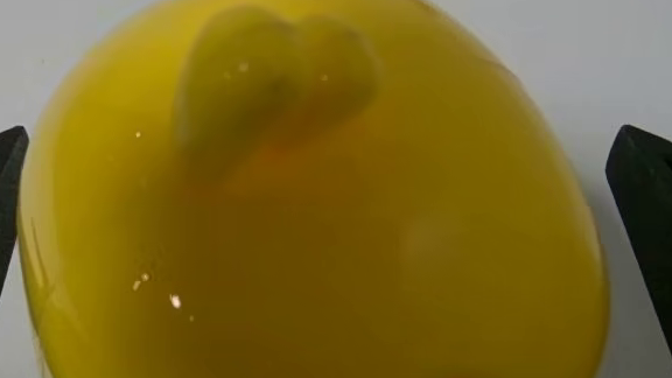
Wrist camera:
Could you estimate how far the surface at column 631, row 41 is from the camera in millimetres?
=> 234 millimeters
Which of the surface at column 23, row 46 and the surface at column 662, row 11 is at the greater distance from the camera?
=> The surface at column 662, row 11
What's farther from the viewpoint: the surface at column 610, row 98 or the surface at column 615, row 337?
=> The surface at column 610, row 98
What is the distance between the camera and the surface at column 12, row 88 in millimetres?
=> 202 millimeters
Depth estimate for the surface at column 23, row 106, please. I need it in millimetres.
=> 199 millimeters
Between the surface at column 662, row 11 and the surface at column 615, row 337, how far is it in millimetres?
=> 111 millimeters
